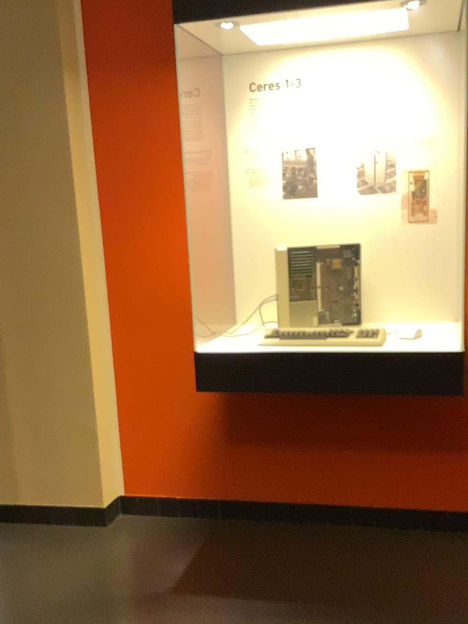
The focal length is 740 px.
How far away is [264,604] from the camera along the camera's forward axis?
2573mm

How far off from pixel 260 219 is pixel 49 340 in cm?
108

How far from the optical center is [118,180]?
10.7ft

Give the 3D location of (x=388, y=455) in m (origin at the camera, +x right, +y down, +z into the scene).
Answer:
(0.66, 0.61, 3.11)

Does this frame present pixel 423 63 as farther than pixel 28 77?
No

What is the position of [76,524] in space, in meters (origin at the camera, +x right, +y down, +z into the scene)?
(-0.72, 0.97, 3.36)

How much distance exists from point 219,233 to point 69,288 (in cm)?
69

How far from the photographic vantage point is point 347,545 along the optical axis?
298cm

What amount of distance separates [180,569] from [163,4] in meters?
2.26

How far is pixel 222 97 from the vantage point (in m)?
3.04

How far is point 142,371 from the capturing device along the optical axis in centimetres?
333

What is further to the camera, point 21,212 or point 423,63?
point 21,212

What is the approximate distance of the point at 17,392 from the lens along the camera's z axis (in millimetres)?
3362

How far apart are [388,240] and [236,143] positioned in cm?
95

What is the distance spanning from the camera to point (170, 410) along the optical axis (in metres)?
3.33

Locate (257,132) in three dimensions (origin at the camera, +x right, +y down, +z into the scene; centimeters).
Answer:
(9, -72, 302)

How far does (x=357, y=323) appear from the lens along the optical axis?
8.28 feet

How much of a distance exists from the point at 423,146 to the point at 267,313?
989 mm

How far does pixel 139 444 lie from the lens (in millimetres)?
3393

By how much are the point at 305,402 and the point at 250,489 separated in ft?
1.64
